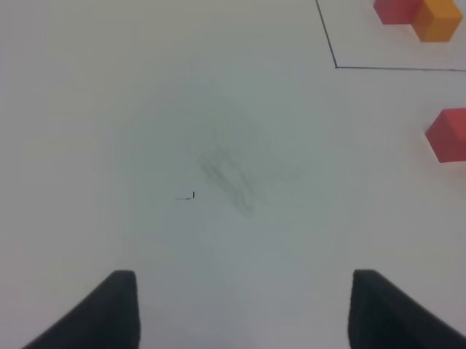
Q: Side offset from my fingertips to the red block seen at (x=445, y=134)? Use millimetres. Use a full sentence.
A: To line the gripper up with the red block seen at (x=445, y=134), it needs to move 216 mm to the right.
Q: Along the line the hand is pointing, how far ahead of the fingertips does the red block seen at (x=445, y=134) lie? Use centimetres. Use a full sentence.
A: The forward offset of the red block seen at (x=445, y=134) from the gripper's fingertips along the tool axis is 34.0 cm.
